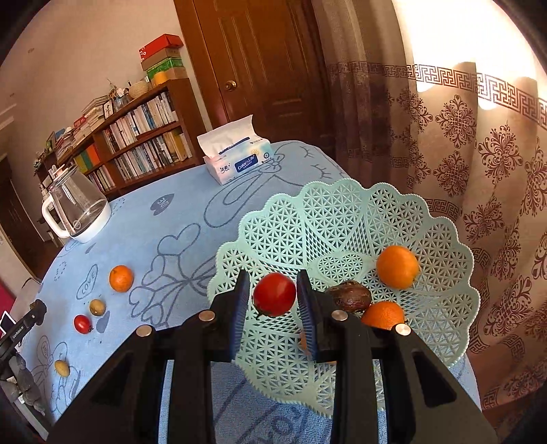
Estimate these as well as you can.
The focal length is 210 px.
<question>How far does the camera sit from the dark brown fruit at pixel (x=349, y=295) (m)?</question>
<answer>0.140 meters</answer>
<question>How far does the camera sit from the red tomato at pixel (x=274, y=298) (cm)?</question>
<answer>10.4 centimeters</answer>
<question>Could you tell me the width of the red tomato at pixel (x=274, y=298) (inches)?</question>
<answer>0.9 inches</answer>
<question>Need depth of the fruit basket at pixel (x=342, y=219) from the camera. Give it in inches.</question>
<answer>8.8 inches</answer>
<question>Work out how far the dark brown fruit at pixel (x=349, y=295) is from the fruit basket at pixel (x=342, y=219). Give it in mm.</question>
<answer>105 millimeters</answer>
